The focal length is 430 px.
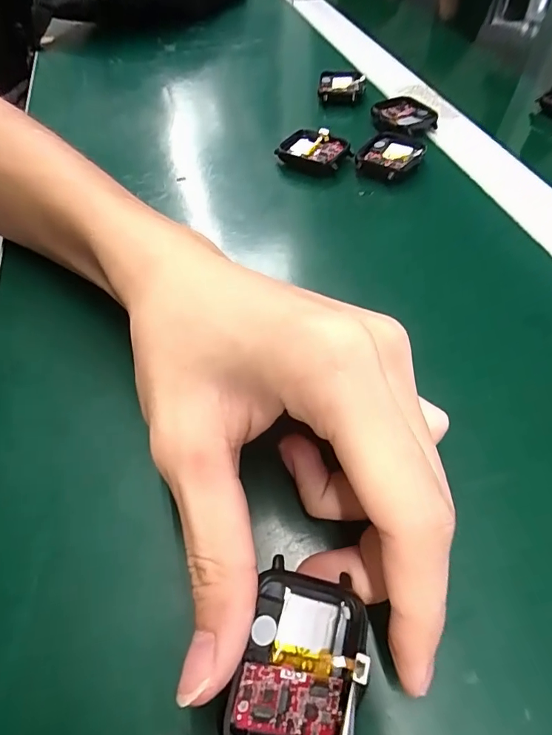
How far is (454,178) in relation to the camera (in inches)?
11.03

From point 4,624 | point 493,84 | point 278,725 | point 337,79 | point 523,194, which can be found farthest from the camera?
point 493,84

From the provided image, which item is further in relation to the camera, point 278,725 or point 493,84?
point 493,84

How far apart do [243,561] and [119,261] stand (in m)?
0.116

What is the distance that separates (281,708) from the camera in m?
0.114

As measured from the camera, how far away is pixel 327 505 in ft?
0.480

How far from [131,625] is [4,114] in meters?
0.261

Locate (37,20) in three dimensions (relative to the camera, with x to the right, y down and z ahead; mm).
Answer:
(-263, -383, 473)

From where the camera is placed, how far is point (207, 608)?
11.0cm

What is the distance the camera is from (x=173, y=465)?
0.124m

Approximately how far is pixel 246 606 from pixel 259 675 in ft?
0.072

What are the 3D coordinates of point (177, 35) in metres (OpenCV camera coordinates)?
(-0.105, -0.354, 0.457)

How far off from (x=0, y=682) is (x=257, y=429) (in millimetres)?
110

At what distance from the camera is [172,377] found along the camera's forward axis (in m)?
0.131

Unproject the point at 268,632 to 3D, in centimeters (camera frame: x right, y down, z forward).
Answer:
(-0.2, 7.2, 11.6)

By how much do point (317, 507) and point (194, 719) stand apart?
0.070m

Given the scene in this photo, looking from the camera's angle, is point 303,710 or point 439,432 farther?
point 439,432

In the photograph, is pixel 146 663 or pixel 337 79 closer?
pixel 146 663

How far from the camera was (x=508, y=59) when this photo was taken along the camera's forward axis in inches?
44.80

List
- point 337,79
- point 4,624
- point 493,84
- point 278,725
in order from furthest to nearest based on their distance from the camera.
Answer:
point 493,84
point 337,79
point 4,624
point 278,725

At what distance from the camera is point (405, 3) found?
1.832m

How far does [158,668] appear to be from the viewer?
132 mm

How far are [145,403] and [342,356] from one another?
0.222ft
